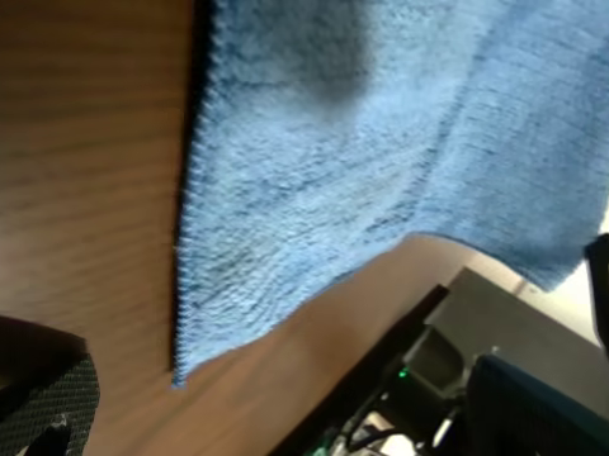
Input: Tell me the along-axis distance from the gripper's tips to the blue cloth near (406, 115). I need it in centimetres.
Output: About 8.7 centimetres.
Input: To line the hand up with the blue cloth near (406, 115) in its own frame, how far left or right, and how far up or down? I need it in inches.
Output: It's 2.0 inches to the right and 1.7 inches up in the gripper's frame.
